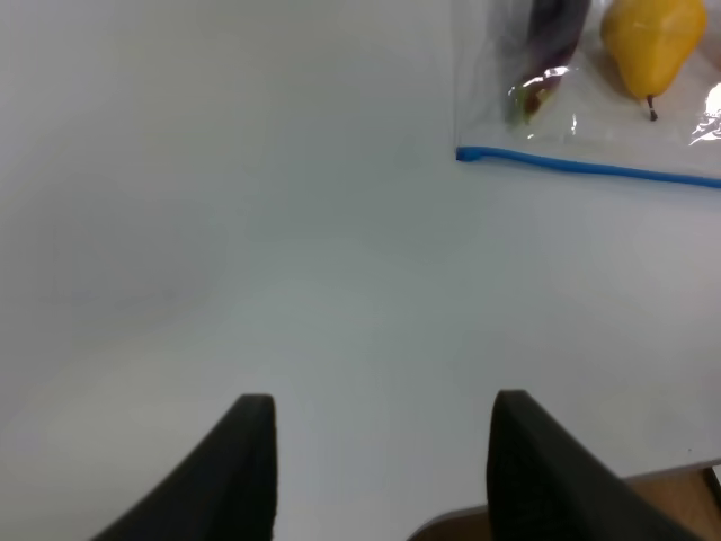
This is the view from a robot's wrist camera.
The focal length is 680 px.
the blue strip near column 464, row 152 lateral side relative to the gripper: Right
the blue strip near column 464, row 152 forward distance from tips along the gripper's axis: 33.8 cm
